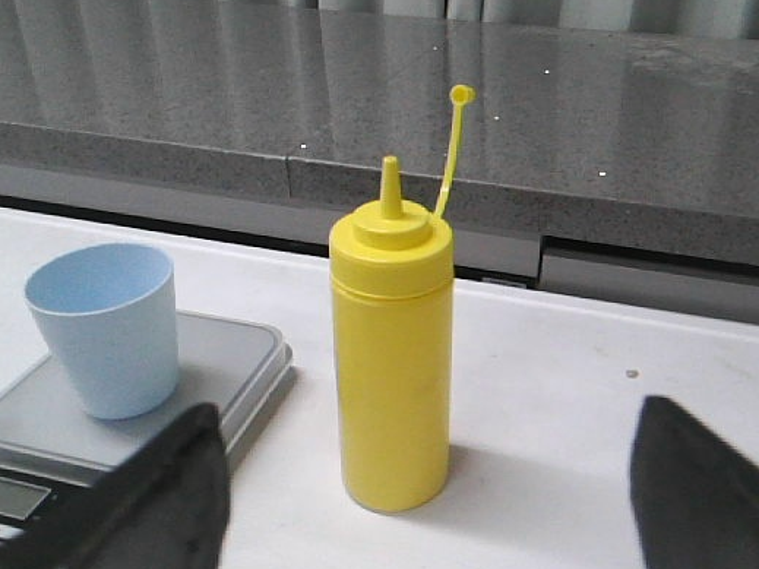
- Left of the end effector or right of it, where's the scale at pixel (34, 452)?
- For the scale, it's left.
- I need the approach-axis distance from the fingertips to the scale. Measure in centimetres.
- Roughly 23 centimetres.
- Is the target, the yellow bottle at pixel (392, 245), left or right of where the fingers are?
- Left, as far as I can tell.
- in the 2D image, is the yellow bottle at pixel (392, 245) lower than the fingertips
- No.
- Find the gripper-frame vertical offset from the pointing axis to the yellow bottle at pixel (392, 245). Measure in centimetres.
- Shift 4 centimetres down.
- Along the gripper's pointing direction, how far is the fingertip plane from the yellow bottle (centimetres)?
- 22 centimetres.
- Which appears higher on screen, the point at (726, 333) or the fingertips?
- In the picture, the point at (726, 333) appears higher than the fingertips.
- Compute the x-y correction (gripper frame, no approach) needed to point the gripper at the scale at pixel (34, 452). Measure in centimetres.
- Move 22 centimetres left and 17 centimetres down.
